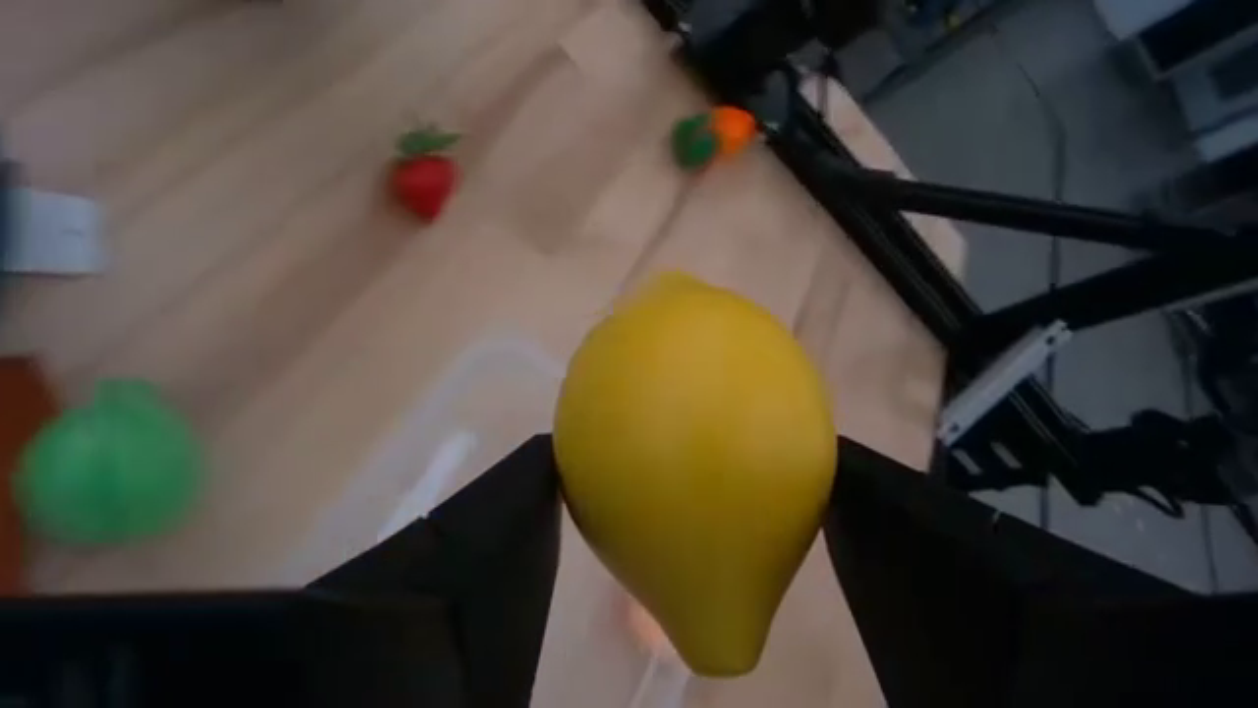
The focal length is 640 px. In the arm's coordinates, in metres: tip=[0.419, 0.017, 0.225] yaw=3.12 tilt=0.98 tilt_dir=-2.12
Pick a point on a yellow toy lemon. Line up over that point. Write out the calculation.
Yellow toy lemon: pixel (690, 463)
Where the gripper would land: (691, 470)
Gap right in the image ≈ -0.018 m
Gap up in the image ≈ -0.006 m
Image right, in the arm's axes = (cos(yaw), sin(yaw)) = (cos(3.12), sin(3.12)) = (-1.000, 0.022)
Image up, in the arm's axes = (-sin(yaw), cos(yaw)) = (-0.022, -1.000)
Move = gap right · image right + gap up · image up = -0.018 · (-1.000, 0.022) + (-0.006) · (-0.022, -1.000) = (0.018, 0.006) m
New position = tip + move = (0.419, 0.017) + (0.018, 0.006) = (0.437, 0.023) m
Length of the move = √(0.018² + 0.006²) = 0.019 m
Already lined up (within 0.02 m)? 0.019 < 0.02, so yes
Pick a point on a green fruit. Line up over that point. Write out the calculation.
Green fruit: pixel (109, 463)
Where the gripper would land: (691, 470)
Gap right in the image ≈ -0.091 m
Gap up in the image ≈ 0.029 m
Image right, in the arm's axes = (cos(yaw), sin(yaw)) = (cos(3.12), sin(3.12)) = (-1.000, 0.022)
Image up, in the arm's axes = (-sin(yaw), cos(yaw)) = (-0.022, -1.000)
Move = gap right · image right + gap up · image up = -0.091 · (-1.000, 0.022) + 0.029 · (-0.022, -1.000) = (0.090, -0.031) m
New position = tip + move = (0.419, 0.017) + (0.090, -0.031) = (0.509, -0.014) m
Length of the move = √(0.090² + (-0.031)²) = 0.095 m
Already lined up (within 0.02 m)? 0.095 ≥ 0.02, so no
